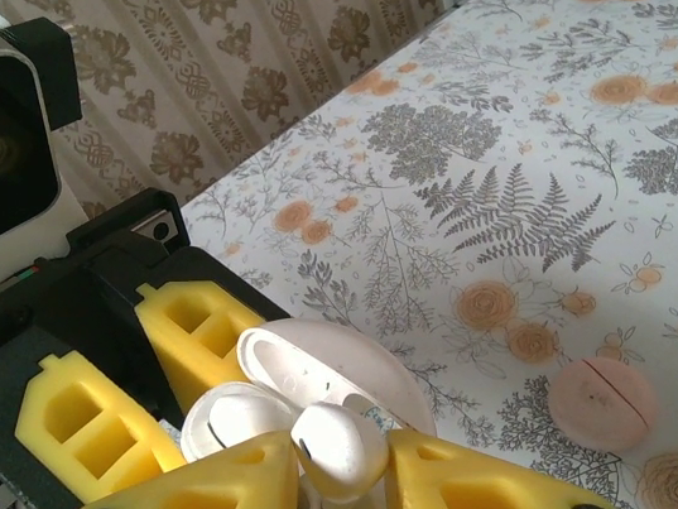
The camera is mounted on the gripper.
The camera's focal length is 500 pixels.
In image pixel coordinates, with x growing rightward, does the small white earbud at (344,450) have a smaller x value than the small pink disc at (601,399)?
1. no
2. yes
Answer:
2. yes
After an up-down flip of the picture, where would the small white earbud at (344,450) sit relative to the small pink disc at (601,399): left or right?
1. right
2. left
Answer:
2. left
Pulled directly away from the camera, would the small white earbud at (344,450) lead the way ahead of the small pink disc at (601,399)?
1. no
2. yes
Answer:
1. no
